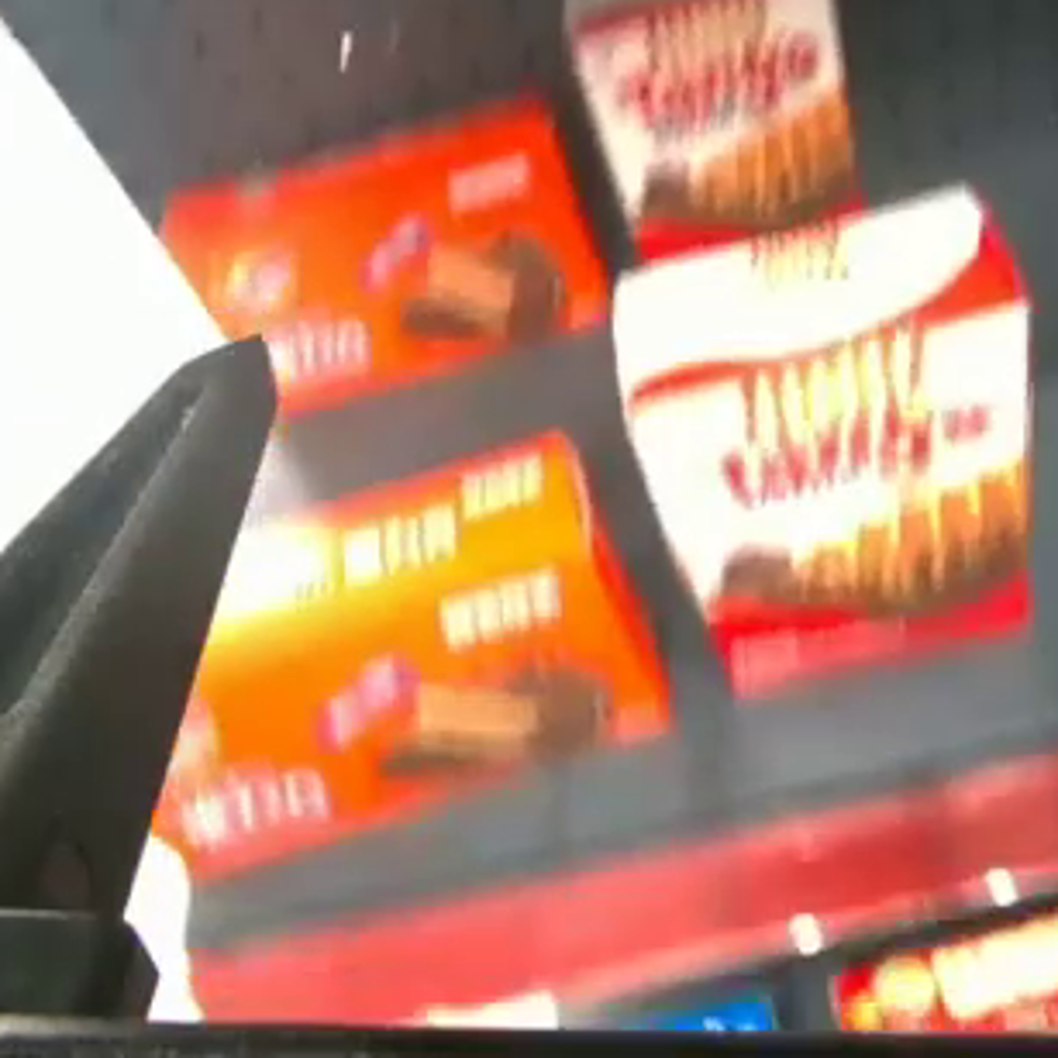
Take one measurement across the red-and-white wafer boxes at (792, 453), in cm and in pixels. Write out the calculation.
Actual size ≈ 10.2 cm
Opposite edges: (649, 486), (1029, 401)
Apparent size = sqrt((1029 - 649)^2 + (486 - 401)^2) = 389 px
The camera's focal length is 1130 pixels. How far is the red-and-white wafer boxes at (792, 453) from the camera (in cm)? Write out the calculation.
Distance from the camera = focal length * actual size / apparent size = 1130 * 10.2 / 389 = 29.6 cm
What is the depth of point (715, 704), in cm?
36.7
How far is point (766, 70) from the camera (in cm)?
42.7
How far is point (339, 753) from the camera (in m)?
0.343
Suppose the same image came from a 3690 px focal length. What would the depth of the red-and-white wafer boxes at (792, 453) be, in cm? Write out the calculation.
Distance from the camera = focal length * actual size / apparent size = 3690 * 10.2 / 389 = 96.8 cm
